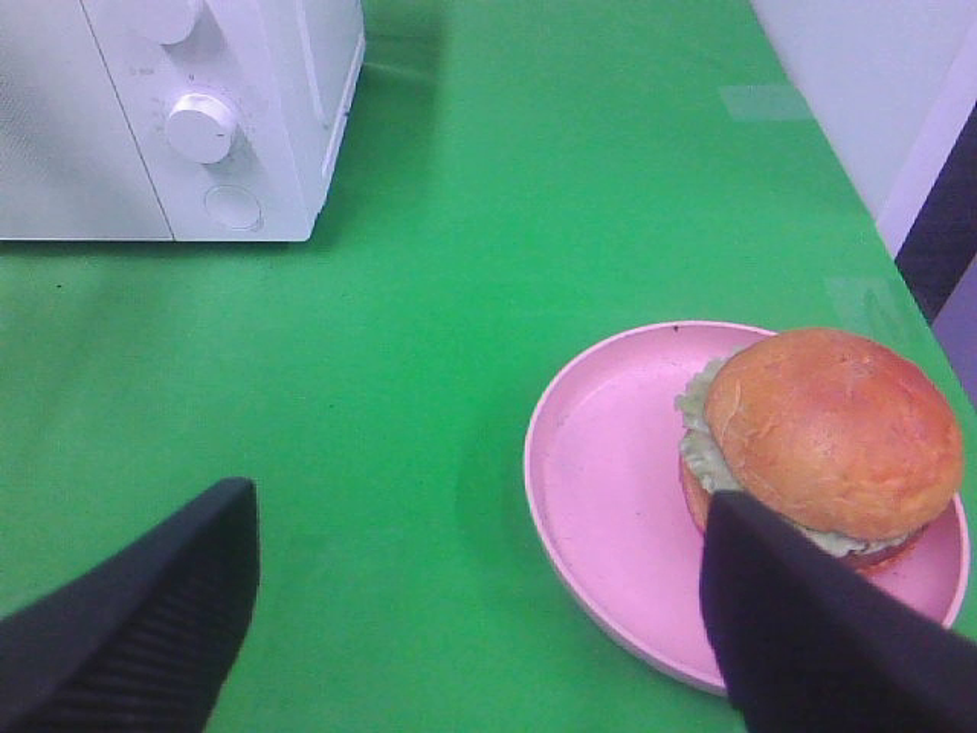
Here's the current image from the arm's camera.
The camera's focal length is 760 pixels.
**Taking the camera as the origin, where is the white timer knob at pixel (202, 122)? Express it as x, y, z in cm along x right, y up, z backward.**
[-16.2, 12.2, -43.4]

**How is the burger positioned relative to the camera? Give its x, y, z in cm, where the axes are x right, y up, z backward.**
[13.7, -3.4, -32.2]

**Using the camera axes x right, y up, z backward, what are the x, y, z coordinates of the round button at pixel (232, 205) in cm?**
[-16.4, 8.6, -49.3]

